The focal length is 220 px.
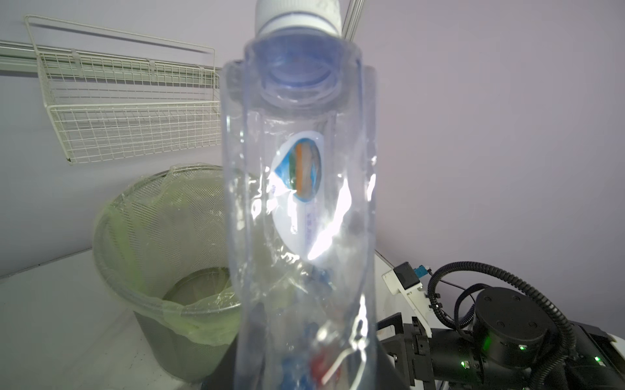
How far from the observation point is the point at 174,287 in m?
0.479

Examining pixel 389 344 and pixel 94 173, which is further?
pixel 94 173

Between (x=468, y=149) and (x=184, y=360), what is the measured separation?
0.735m

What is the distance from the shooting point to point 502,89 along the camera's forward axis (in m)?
0.501

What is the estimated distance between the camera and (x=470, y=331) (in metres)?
0.283

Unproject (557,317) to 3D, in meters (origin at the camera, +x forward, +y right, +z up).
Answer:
(0.217, 0.249, -0.116)

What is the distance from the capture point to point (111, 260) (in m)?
0.255

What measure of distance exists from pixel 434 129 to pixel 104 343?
0.868 metres

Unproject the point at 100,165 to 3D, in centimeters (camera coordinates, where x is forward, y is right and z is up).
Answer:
(46.7, -43.8, 5.3)

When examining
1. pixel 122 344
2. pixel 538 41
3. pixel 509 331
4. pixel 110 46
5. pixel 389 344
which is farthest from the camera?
pixel 538 41

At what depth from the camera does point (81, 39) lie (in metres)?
0.352

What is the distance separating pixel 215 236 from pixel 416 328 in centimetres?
40.6

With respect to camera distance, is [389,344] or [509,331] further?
[509,331]

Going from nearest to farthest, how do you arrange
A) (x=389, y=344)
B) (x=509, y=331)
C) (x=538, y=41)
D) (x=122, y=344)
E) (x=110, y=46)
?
1. (x=389, y=344)
2. (x=509, y=331)
3. (x=110, y=46)
4. (x=122, y=344)
5. (x=538, y=41)

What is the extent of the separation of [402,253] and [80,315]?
2.773 feet

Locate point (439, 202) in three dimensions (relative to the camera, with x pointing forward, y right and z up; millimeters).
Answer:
(649, 394, -30)

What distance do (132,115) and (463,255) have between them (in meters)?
0.892

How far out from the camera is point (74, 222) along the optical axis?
0.486 metres

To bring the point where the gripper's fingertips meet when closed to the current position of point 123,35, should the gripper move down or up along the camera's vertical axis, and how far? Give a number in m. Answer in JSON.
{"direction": "up", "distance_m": 0.306}

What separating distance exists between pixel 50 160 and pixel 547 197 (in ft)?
3.360

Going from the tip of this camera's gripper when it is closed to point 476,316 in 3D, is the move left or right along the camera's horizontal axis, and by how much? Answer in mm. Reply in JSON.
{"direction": "right", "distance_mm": 195}

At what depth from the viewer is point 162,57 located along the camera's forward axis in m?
0.434

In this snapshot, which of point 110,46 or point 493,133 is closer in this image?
point 110,46

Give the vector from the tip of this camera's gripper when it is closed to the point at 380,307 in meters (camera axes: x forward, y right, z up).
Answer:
(0.513, 0.203, -0.247)

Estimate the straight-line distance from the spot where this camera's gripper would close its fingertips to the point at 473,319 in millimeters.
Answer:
279

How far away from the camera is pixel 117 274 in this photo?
0.742 ft

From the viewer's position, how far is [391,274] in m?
0.337
